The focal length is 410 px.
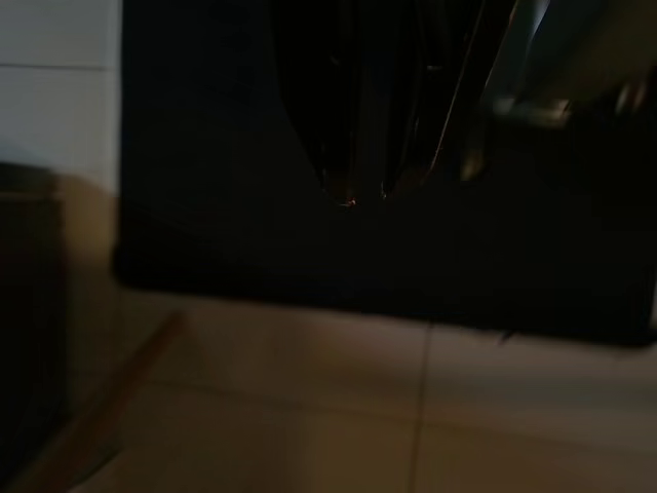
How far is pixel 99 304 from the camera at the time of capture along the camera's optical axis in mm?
825

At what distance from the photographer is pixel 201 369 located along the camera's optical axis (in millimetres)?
790

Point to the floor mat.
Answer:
(309, 248)

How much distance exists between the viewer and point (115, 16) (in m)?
0.704

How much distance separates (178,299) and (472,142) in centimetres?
59.2

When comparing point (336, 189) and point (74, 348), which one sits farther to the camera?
point (74, 348)

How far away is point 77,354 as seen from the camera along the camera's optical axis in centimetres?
79.8

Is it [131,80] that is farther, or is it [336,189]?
[131,80]

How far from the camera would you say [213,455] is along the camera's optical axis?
0.806 m

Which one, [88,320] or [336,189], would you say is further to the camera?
[88,320]

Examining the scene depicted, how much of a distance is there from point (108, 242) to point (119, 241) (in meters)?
0.027

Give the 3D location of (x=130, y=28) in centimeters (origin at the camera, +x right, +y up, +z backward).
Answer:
(-34.4, 38.8, -70.2)

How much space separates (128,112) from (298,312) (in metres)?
0.476

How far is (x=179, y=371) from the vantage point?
2.619ft

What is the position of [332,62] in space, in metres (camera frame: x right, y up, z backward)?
(0.001, 0.030, -0.065)

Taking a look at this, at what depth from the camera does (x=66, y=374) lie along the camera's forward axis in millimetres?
782

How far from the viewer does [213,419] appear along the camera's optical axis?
0.796 metres

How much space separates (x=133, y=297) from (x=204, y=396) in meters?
0.241
